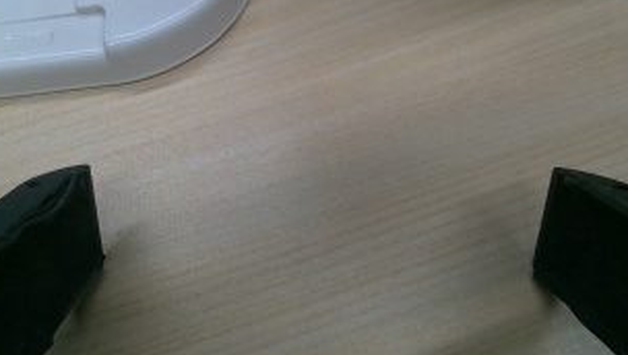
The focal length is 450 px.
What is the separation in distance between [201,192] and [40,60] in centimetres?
5.3

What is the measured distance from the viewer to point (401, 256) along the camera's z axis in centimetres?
10.3

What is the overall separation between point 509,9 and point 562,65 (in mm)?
23

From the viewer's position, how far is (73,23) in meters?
0.11

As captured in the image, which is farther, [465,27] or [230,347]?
[465,27]

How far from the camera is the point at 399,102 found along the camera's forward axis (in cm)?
11.9

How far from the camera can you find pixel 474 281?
10.2 centimetres

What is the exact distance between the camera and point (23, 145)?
10.6 centimetres

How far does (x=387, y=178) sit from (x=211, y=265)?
0.05 m

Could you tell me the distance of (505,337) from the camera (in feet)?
0.32

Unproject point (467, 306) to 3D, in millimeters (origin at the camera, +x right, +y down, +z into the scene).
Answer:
(33, 28, 100)

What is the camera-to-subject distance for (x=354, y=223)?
4.13 inches

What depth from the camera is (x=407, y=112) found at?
0.12 meters

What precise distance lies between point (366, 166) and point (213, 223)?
39 mm

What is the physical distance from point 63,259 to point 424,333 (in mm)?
72

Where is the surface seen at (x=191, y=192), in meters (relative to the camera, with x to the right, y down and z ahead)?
(-0.029, 0.004, 0.105)

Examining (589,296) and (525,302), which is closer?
(589,296)

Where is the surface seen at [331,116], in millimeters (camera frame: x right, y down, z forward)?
(4, -16, 116)

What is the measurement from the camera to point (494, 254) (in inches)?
4.12

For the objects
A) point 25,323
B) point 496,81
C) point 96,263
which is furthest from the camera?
point 496,81

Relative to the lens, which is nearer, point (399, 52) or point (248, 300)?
point (248, 300)

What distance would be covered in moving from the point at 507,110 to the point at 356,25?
0.153 feet

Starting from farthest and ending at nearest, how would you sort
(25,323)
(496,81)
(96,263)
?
(496,81)
(96,263)
(25,323)
